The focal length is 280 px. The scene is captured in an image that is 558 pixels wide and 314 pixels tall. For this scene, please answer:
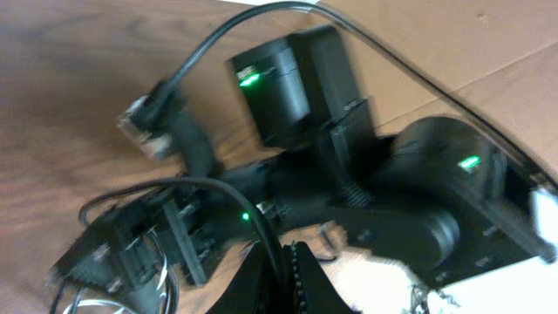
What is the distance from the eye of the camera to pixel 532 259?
0.121m

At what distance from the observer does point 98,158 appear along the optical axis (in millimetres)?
382

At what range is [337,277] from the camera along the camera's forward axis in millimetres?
587

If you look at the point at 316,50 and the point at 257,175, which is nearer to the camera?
the point at 316,50

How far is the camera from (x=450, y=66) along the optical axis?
651mm

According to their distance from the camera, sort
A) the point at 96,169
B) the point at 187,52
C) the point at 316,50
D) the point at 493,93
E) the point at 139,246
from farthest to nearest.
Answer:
the point at 493,93 → the point at 187,52 → the point at 96,169 → the point at 139,246 → the point at 316,50

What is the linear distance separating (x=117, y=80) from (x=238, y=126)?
0.215m

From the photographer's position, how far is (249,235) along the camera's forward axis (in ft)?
0.639

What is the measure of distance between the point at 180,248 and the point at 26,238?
10.19 inches

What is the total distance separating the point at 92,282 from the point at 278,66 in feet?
0.590

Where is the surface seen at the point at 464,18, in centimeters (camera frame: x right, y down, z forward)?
(39.7, -30.0, 60.7)

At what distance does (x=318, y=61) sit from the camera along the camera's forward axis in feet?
0.473

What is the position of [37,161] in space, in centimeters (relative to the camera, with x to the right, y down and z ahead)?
(-29.6, 0.6, 34.0)

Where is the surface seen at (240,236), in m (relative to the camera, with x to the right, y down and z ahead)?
(-0.028, 0.055, 0.198)

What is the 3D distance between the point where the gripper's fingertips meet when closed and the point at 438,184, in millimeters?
82

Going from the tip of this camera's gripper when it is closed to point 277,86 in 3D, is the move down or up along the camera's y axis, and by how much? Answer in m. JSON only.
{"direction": "up", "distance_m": 0.072}

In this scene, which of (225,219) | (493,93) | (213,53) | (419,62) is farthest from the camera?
(419,62)

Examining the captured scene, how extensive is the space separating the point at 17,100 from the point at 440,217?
46.5 cm

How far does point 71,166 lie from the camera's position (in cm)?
36.1

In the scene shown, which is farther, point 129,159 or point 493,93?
point 493,93

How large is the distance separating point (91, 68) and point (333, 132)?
0.421m

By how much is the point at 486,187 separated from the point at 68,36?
52.7 cm

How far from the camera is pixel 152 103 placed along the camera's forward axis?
0.660 feet

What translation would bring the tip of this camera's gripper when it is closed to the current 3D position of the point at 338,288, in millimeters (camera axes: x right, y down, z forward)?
(120, 235, 484)

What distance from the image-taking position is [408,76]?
721 millimetres

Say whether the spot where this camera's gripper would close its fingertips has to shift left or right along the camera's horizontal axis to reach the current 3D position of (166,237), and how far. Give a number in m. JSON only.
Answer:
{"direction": "left", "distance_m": 0.071}

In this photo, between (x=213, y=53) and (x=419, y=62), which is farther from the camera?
(x=419, y=62)
